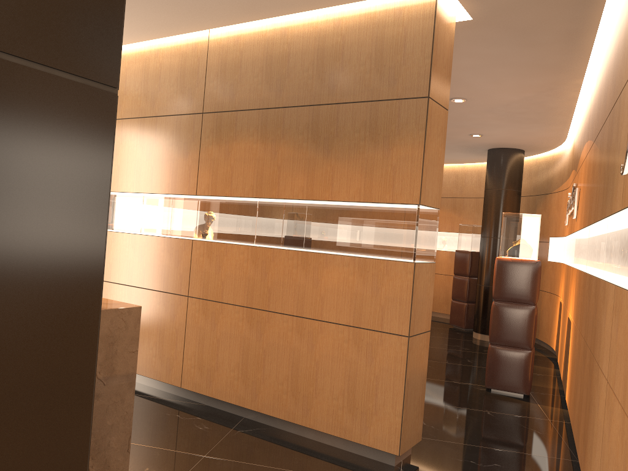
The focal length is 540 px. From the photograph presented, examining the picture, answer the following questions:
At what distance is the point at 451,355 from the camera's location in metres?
7.85

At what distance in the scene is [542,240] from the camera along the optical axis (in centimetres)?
944

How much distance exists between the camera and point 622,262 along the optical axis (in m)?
2.78

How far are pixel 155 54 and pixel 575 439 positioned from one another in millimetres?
5043

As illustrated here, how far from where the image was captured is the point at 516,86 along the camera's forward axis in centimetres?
572

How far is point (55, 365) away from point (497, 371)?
5818mm

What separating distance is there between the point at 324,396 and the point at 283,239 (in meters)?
1.26

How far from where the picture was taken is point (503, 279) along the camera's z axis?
5.99 m

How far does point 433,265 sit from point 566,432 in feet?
7.28

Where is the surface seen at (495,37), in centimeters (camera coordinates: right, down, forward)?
(148, -162, 445)

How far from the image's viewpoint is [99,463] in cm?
266

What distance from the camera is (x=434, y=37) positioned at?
3.76 m

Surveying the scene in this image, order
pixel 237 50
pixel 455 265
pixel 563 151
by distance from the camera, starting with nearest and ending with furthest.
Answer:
pixel 237 50 < pixel 563 151 < pixel 455 265

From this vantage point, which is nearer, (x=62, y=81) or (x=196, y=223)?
(x=62, y=81)

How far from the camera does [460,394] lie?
583 centimetres

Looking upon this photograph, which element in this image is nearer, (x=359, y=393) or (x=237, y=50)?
(x=359, y=393)

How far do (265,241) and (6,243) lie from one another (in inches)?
145

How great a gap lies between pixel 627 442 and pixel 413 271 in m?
1.75

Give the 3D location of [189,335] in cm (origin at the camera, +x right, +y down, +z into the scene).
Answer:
(-112, 90, 490)

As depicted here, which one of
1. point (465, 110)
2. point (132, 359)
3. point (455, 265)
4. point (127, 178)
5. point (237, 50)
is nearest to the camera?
point (132, 359)

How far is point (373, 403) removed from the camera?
153 inches

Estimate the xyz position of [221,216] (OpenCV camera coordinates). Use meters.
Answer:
(-0.81, -0.16, 4.75)

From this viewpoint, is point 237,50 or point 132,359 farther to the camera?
point 237,50
